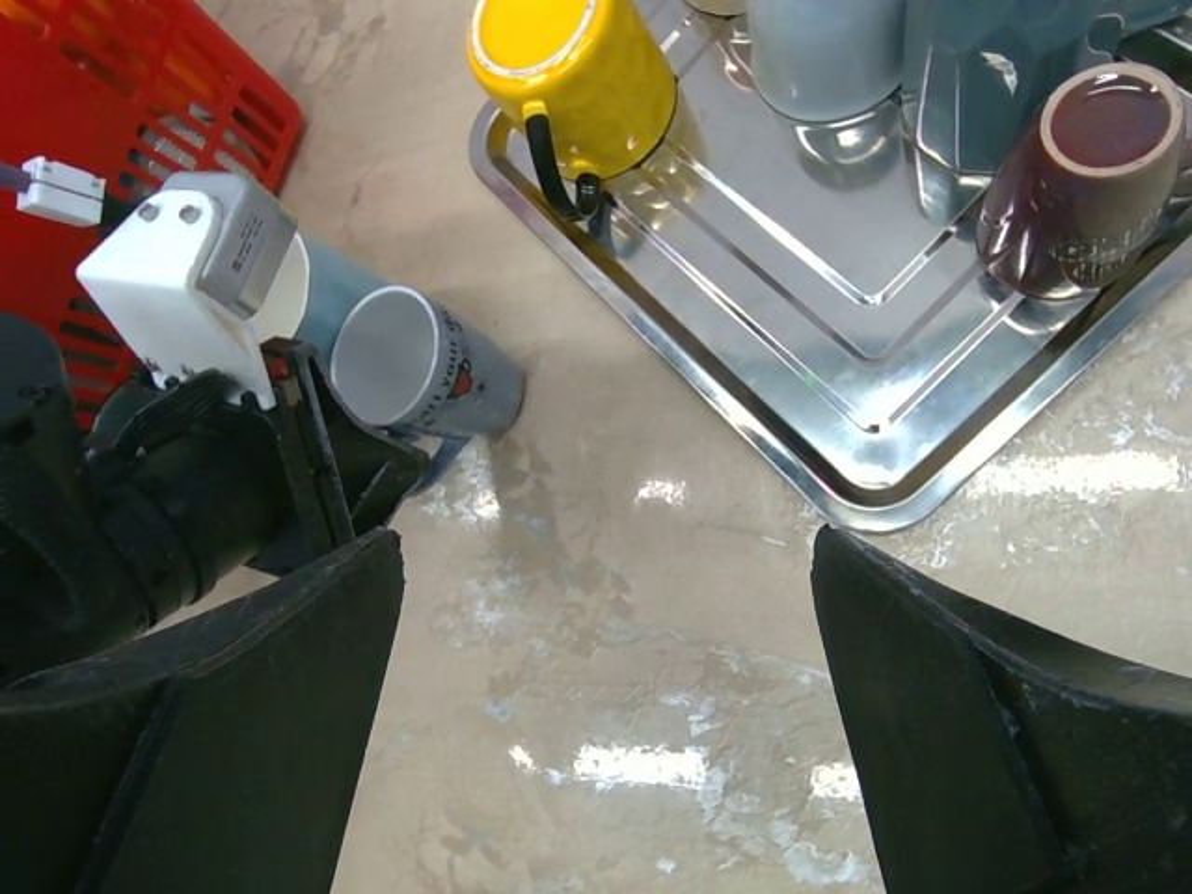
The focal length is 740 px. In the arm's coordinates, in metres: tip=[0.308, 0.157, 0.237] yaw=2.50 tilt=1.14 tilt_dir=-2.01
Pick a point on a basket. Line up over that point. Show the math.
Basket: at (131, 92)
Where the gripper would land: (795, 588)
Offset right in the picture ≈ -0.325 m
Offset up in the picture ≈ 0.271 m
Picture right, in the arm's axes = (cos(yaw), sin(yaw)) = (cos(2.50), sin(2.50)) = (-0.801, 0.598)
Picture up, in the arm's axes = (-sin(yaw), cos(yaw)) = (-0.598, -0.801)
Move = offset right * picture right + offset up * picture up = -0.325 * (-0.801, 0.598) + 0.271 * (-0.598, -0.801) = (0.098, -0.411) m
Target = tip + move = (0.308, 0.157) + (0.098, -0.411) = (0.406, -0.254) m
Length of the move = sqrt(0.098^2 + (-0.411)^2) = 0.423 m
Already lined up (within 0.02 m)? 0.423 >= 0.02, so no
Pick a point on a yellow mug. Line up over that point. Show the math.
Yellow mug: at (572, 69)
Where the gripper would land: (795, 588)
Offset right in the picture ≈ -0.072 m
Offset up in the picture ≈ 0.236 m
Picture right, in the arm's axes = (cos(yaw), sin(yaw)) = (cos(2.50), sin(2.50)) = (-0.801, 0.598)
Picture up, in the arm's axes = (-sin(yaw), cos(yaw)) = (-0.598, -0.801)
Move = offset right * picture right + offset up * picture up = -0.072 * (-0.801, 0.598) + 0.236 * (-0.598, -0.801) = (-0.083, -0.232) m
Target = tip + move = (0.308, 0.157) + (-0.083, -0.232) = (0.225, -0.075) m
Length of the move = sqrt((-0.083)^2 + (-0.232)^2) = 0.246 m
Already lined up (within 0.02 m)? 0.246 >= 0.02, so no
